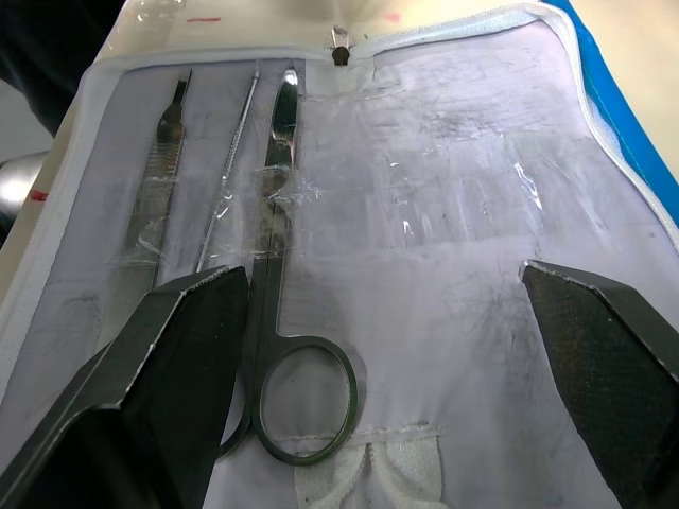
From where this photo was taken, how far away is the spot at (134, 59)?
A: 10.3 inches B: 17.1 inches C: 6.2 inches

C: 6.2 inches

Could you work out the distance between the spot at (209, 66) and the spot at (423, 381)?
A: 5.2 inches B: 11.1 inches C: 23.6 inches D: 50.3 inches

A: 5.2 inches

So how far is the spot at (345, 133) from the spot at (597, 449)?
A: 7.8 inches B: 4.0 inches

B: 4.0 inches

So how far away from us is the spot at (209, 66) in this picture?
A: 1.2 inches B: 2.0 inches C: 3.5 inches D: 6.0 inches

D: 6.0 inches

